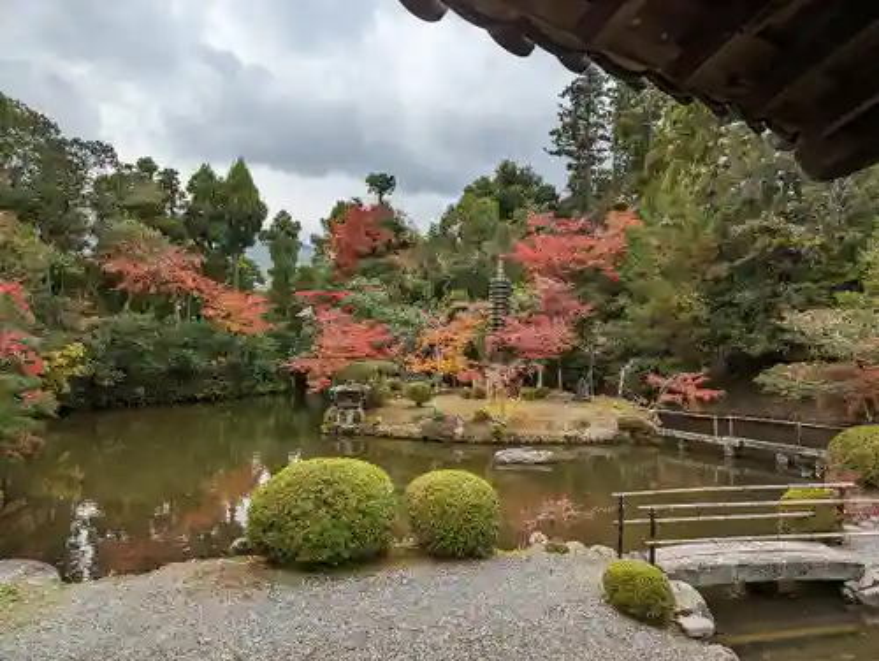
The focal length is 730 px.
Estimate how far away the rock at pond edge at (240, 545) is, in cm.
821.1
